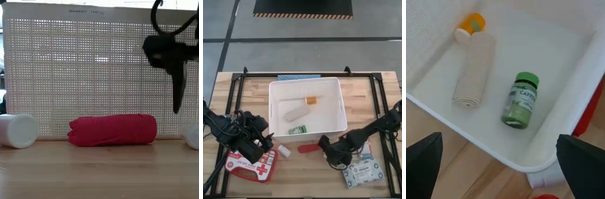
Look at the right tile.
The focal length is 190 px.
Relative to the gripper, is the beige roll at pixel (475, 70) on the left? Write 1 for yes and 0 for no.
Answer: 1
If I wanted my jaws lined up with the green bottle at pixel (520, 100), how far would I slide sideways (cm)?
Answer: About 5.7 centimeters to the right.
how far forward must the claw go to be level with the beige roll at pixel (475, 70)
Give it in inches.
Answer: 11.3 inches forward.
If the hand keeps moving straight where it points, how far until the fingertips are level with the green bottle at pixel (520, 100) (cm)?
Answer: 22.3 centimeters or so.
